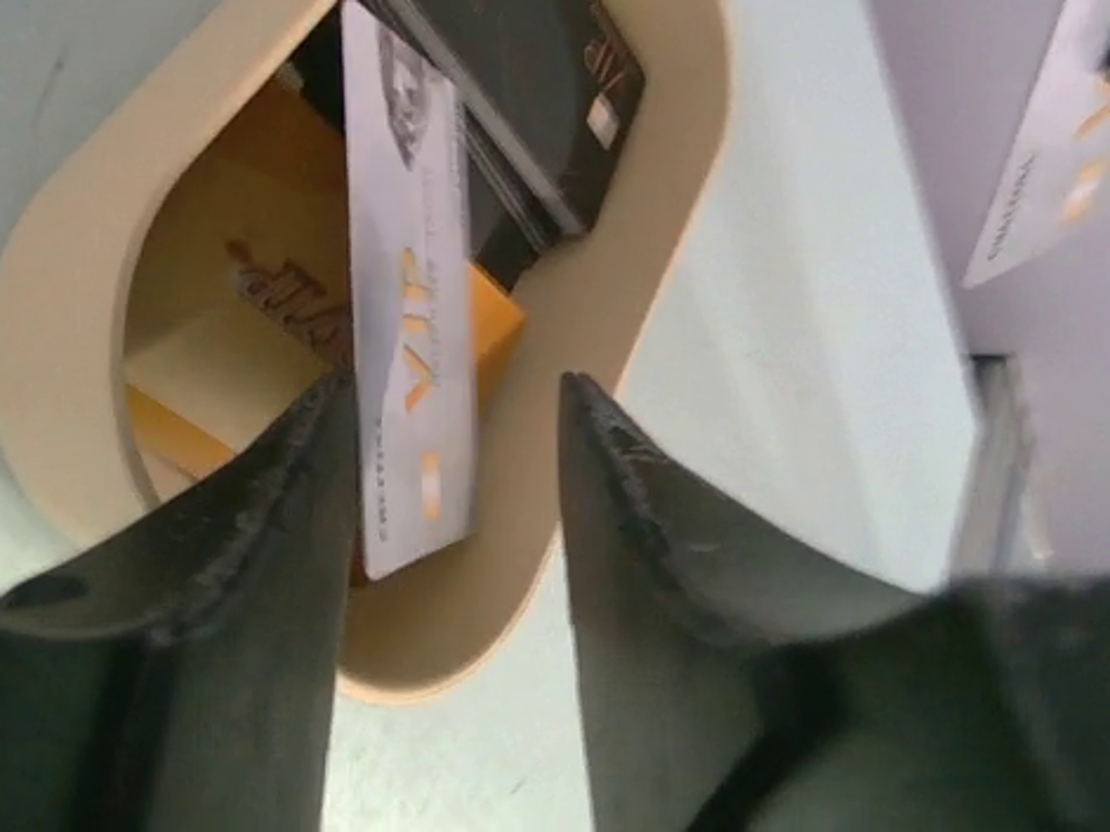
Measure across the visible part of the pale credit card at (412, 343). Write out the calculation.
Real size ≈ 8.6 cm
Edges: (400, 41), (422, 554)
Size in pixels = √((422 − 400)² + (554 − 41)²) = 513 px
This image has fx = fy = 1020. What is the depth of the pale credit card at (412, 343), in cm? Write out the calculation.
Distance = focal length × real size ÷ size in pixels = 1020 × 8.6 ÷ 513 = 17.1 cm
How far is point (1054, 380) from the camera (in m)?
0.638
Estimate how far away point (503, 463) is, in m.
0.199
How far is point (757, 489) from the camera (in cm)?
35.4
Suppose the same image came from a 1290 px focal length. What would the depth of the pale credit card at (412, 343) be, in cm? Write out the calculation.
Distance = focal length × real size ÷ size in pixels = 1290 × 8.6 ÷ 513 = 21.6 cm
